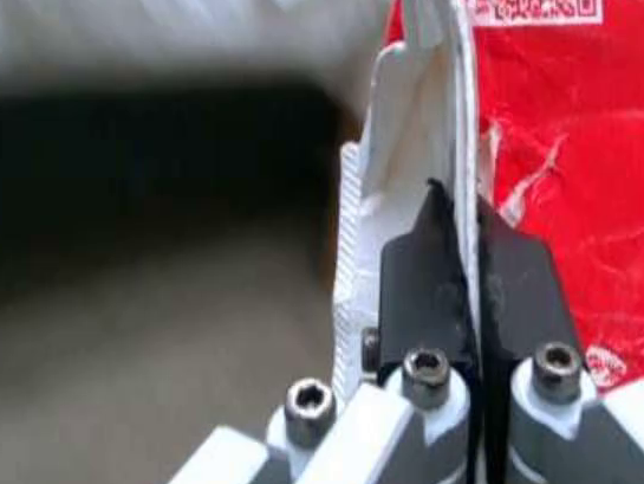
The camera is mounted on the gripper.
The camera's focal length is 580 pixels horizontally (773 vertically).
Give the depth of the point at (545, 118) relative to the camera. Answer in centimeters.
Answer:
14.4 cm
Distance from camera to the point at (246, 137): does it exceed 140 cm?
Answer:
Nope
what depth is the point at (294, 66) at
Answer in centimeters.
Answer:
102.4 cm
Say the depth of the point at (236, 412). Answer in centimeters.
Answer:
79.5 cm
How much further from the lens than the point at (49, 431) is the point at (220, 268) in centimeters?
Answer:
35.5 cm
